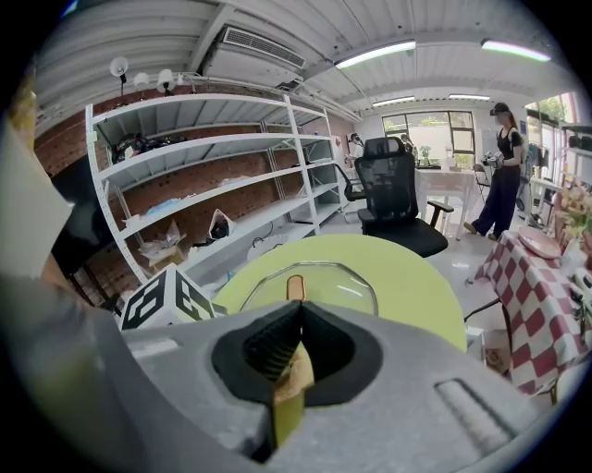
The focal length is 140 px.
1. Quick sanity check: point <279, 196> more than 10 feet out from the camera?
No.
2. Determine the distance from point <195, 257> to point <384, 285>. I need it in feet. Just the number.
4.1
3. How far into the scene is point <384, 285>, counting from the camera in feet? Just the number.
0.9
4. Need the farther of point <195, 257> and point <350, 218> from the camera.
point <350, 218>
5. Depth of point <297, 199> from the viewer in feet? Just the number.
6.7
